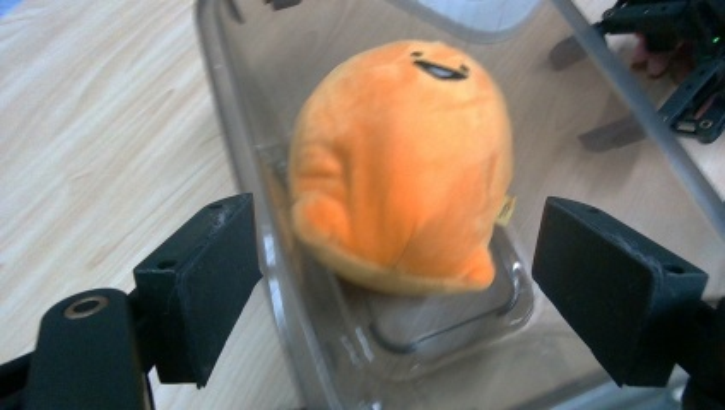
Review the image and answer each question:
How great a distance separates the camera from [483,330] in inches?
9.52

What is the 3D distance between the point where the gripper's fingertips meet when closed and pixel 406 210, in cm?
5.4

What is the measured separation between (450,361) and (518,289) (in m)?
0.067

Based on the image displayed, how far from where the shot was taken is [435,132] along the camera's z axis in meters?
0.167

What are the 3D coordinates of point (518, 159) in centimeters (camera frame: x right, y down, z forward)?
(12.0, -3.5, 28.4)

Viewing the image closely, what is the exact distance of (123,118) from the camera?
302mm

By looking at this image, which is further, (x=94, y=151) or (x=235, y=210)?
(x=94, y=151)

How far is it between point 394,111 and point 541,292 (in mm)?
167

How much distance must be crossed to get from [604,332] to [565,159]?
0.782ft

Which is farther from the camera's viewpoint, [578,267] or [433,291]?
[433,291]

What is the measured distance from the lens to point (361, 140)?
17.4 cm

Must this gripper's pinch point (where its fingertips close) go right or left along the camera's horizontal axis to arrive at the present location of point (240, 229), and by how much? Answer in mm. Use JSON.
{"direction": "left", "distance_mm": 39}

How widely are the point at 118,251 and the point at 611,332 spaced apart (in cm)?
29.2

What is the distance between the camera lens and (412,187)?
0.541 ft

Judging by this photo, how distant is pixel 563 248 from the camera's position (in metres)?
0.091

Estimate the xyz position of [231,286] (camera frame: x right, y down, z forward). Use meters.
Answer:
(-0.031, 0.019, 0.087)

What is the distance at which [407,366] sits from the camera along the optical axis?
235mm

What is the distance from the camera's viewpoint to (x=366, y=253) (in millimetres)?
176

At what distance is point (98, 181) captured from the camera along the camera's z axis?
0.283 m

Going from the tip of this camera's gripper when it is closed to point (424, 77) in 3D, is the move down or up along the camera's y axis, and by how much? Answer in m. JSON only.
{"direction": "up", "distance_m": 0.068}

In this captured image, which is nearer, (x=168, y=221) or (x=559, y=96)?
(x=168, y=221)

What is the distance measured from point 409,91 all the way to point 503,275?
15.0cm

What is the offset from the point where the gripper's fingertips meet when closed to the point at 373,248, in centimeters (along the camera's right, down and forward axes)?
(-0.4, 1.3, 6.1)

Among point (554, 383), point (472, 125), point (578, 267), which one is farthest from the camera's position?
point (554, 383)

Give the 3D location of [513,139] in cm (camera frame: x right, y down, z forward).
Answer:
(11.9, -5.2, 29.1)

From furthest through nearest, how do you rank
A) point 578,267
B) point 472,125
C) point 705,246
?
point 705,246, point 472,125, point 578,267

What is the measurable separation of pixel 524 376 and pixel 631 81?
0.841 feet
